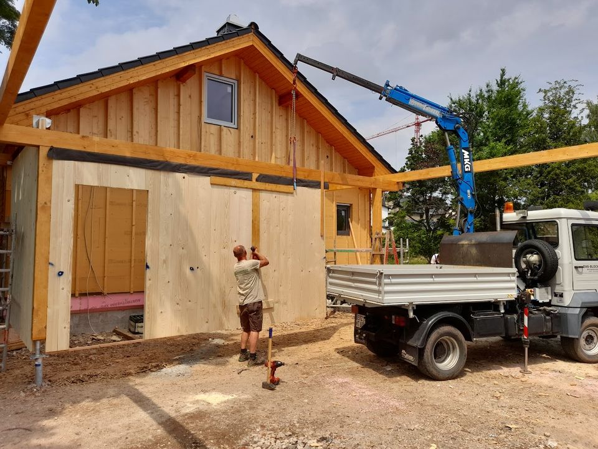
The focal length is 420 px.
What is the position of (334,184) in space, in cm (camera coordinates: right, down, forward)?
(84, -94, 987)

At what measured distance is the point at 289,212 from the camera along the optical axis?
855 centimetres

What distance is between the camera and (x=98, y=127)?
8.41 meters

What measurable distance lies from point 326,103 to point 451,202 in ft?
77.1

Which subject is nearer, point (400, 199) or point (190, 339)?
point (190, 339)

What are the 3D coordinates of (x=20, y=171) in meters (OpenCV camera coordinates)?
(-4.81, -0.92, 7.29)

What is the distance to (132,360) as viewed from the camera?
6863mm

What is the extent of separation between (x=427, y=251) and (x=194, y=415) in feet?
91.8

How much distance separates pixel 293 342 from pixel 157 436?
4.20m

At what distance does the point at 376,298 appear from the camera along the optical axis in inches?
221

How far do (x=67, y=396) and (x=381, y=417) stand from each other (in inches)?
150

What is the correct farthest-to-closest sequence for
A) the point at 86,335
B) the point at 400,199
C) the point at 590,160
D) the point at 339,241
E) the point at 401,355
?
the point at 400,199, the point at 590,160, the point at 339,241, the point at 86,335, the point at 401,355

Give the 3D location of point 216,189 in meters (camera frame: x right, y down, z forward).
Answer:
(-1.47, -0.63, 7.53)

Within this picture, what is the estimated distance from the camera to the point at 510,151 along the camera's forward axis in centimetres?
2727

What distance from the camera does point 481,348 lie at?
307 inches

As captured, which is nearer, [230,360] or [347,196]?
[230,360]

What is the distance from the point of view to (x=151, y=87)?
9023 millimetres

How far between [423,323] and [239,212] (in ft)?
12.5

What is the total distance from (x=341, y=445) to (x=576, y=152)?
6.95 m

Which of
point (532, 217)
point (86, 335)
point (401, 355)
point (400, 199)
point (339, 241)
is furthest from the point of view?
point (400, 199)

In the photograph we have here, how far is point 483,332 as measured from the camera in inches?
246

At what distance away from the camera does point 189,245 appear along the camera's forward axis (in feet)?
23.6

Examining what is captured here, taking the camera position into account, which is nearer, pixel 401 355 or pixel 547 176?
pixel 401 355
